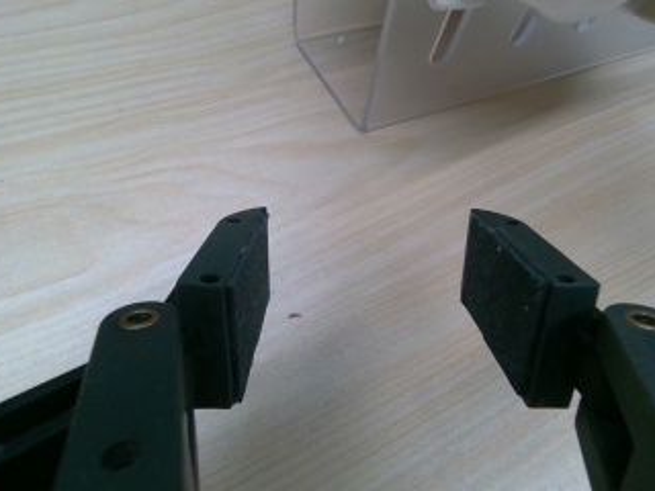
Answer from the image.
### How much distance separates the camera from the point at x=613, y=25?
The depth is 20.9 cm.

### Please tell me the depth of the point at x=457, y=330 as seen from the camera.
14.2 cm or so.

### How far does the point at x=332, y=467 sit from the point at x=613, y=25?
I'd say 23.4 cm.

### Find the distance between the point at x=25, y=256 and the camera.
The camera is 14.0 cm from the point at x=25, y=256.

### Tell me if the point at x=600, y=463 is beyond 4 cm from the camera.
yes

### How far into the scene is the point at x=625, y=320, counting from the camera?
It's 6.8 cm away.

